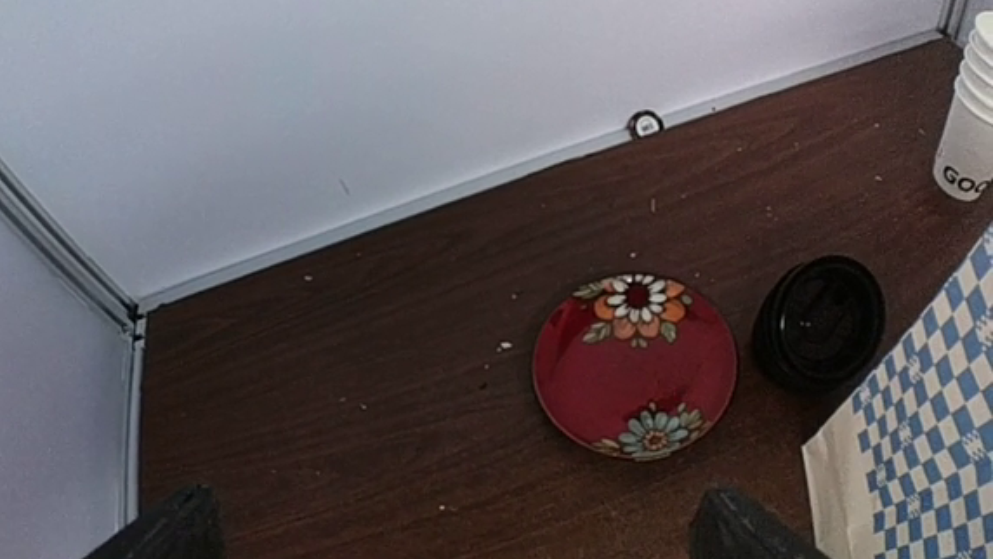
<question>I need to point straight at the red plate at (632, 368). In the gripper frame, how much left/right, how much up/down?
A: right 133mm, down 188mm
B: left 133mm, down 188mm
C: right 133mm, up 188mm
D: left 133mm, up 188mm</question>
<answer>A: right 133mm, down 188mm</answer>
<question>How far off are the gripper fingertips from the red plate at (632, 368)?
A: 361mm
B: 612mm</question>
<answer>A: 361mm</answer>
